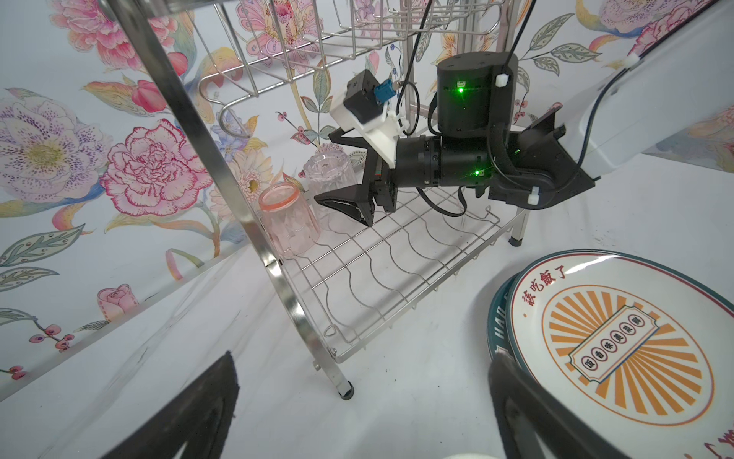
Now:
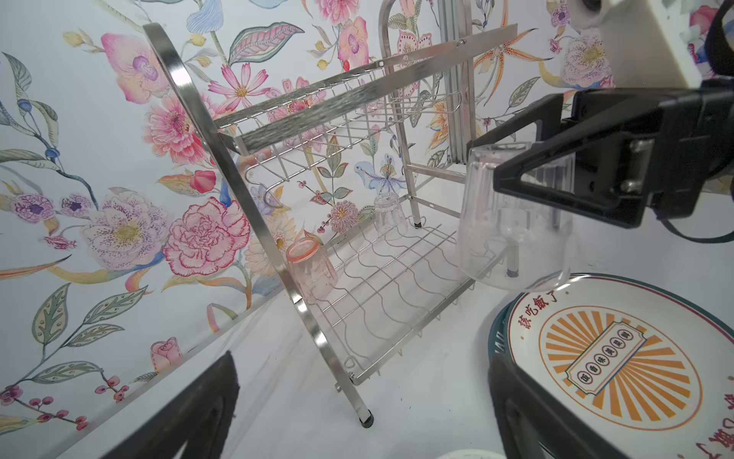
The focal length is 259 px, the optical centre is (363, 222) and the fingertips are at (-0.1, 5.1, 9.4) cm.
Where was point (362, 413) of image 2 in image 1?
[342, 387]
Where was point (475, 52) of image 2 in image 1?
out of view
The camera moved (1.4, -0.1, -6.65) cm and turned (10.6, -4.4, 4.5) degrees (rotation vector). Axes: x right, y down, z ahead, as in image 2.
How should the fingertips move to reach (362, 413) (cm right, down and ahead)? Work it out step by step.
Match in image 1: (342, 387)
Lens distortion: small
With the camera's turn undone = (342, 387) rotated by (-10.6, 4.4, -4.5) degrees = (377, 465)
Parallax in y = 465 - 413 = 52 px
Pixels from centre = 465 - 222 = 243 px
Depth = (focal length · move down - pixels from centre · move ahead) / parallax = (259 · (-0.1) - 243 · (-6.65)) / 52 = (-25.9 - (-1615.95)) / 52 = 1590.05 / 52 = 30.6 cm
Right of the camera ≈ -0.1 cm
Down from the camera ≈ 21.1 cm
Offset = (right, down, depth) - fingertips = (-0.1, 21.1, 30.6) - (-0.1, 5.1, 9.4) = (0.0, 16.0, 21.2) cm
Is that point where the fingertips would close? no
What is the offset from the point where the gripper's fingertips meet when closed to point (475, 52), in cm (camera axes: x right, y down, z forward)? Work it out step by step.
Match in image 1: out of view, so can't triangulate
Depth ≈ 23.8 cm
Right of the camera ≈ 10.4 cm
Down from the camera ≈ -14.6 cm
Offset = (right, down, depth) - fingertips = (10.4, -14.6, 23.8) - (-0.1, 5.1, 9.4) = (10.5, -19.7, 14.4) cm
Is that point where the fingertips would close? no
